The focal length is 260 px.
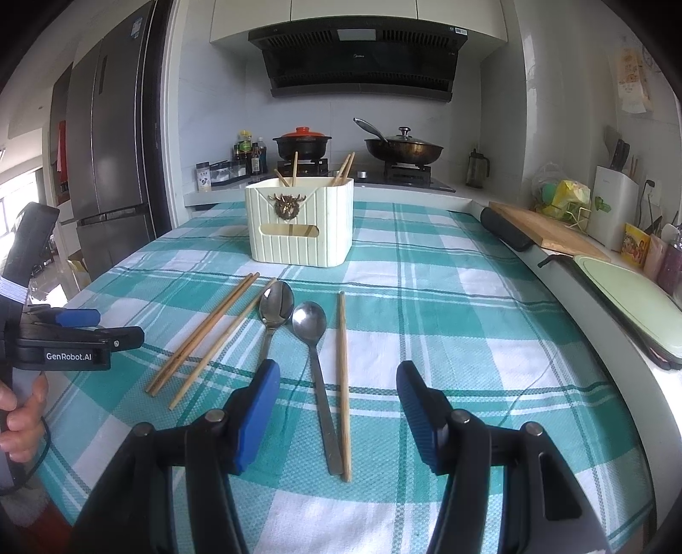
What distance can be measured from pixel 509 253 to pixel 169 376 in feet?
2.06

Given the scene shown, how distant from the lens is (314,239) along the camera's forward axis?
383mm

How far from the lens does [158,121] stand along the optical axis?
62.1 cm

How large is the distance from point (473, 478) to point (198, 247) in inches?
22.37

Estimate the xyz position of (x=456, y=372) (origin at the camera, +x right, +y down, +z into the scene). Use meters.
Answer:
(0.113, 0.073, 0.220)

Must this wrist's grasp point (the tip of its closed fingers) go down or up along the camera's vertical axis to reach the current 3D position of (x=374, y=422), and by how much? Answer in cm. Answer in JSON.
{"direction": "down", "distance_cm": 6.0}

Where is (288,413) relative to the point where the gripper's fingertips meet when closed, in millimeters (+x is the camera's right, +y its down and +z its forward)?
(-39, 56, 59)

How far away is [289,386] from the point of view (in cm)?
21.2

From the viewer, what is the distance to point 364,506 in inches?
4.84

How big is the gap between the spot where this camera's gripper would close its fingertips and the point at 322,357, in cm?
11.7

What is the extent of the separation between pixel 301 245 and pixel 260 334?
171mm

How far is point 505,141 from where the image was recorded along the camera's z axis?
776 mm

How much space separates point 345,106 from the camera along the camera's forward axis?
1.08 metres

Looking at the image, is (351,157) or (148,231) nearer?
(351,157)

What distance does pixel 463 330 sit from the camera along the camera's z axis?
0.27 m

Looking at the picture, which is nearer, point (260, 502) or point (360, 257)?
point (260, 502)

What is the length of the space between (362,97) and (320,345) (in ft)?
4.30

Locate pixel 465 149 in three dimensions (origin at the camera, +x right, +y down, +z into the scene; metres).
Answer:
(0.663, -0.749, 1.078)

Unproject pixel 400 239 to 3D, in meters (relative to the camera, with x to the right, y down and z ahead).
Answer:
(0.130, -0.114, 0.519)

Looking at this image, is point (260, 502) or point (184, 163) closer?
point (260, 502)

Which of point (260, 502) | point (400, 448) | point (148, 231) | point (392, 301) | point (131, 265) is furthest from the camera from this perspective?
point (148, 231)

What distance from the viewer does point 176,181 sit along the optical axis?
0.78 metres

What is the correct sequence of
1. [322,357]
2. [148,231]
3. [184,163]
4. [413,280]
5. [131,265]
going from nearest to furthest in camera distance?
[322,357] → [413,280] → [131,265] → [184,163] → [148,231]

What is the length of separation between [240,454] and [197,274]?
390 millimetres

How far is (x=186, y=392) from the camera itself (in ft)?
0.63

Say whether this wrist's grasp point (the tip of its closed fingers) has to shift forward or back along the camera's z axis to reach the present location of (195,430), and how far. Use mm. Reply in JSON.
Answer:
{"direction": "back", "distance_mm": 63}

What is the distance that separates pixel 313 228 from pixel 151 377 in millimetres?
291
